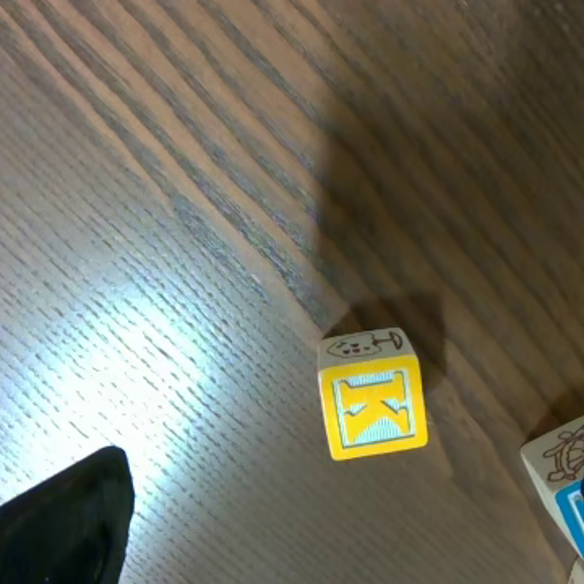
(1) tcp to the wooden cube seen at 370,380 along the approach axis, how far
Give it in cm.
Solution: I'd say 5.7 cm.
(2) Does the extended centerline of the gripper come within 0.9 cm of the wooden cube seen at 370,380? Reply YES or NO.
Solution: NO
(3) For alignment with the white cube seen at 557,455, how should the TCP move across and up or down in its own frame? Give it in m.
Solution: It's 0.071 m right and 0.059 m down.
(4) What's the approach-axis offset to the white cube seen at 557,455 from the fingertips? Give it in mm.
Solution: The white cube seen at 557,455: 69 mm.
